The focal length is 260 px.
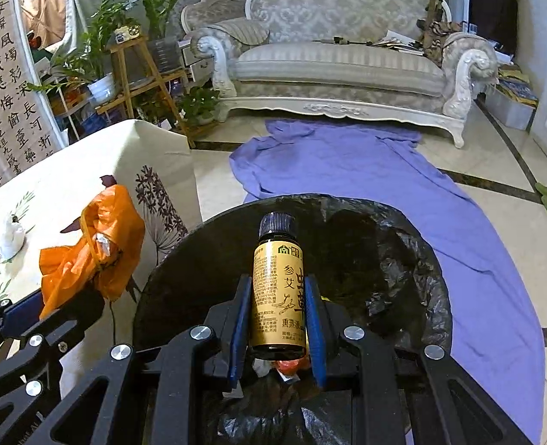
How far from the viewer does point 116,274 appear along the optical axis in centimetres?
11.6

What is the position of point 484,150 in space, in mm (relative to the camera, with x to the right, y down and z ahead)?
(1373, -463, 1271)

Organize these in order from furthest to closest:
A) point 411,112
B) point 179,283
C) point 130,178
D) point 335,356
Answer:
1. point 411,112
2. point 130,178
3. point 179,283
4. point 335,356

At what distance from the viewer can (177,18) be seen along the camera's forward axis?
2.312 metres

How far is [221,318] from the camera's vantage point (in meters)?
0.090

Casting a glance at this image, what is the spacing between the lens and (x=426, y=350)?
0.065 metres

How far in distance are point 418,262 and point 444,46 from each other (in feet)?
5.128

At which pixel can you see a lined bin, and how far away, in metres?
(427, 284), 0.201 metres

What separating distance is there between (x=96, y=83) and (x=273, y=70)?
101.3 cm

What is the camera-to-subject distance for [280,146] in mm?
1428

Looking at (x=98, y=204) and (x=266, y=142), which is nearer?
(x=98, y=204)

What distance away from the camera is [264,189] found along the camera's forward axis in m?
1.186

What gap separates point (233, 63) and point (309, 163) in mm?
848

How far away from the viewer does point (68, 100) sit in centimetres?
106.8

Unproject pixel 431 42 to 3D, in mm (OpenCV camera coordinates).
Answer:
(988, -1127, 1149)

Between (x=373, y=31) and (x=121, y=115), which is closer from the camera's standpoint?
(x=121, y=115)

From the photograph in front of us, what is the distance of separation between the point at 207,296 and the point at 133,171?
185 millimetres

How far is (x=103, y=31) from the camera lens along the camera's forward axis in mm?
888
